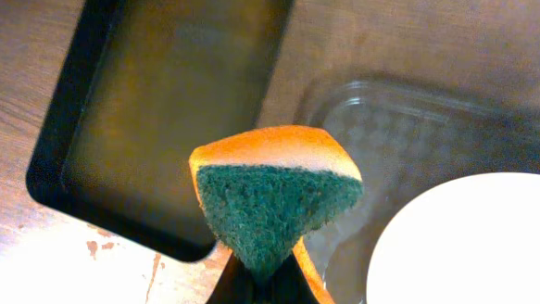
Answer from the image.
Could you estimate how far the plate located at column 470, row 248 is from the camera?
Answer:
24.1 centimetres.
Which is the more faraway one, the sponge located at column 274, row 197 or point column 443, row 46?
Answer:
Point column 443, row 46.
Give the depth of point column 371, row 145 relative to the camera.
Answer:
26.3 centimetres.
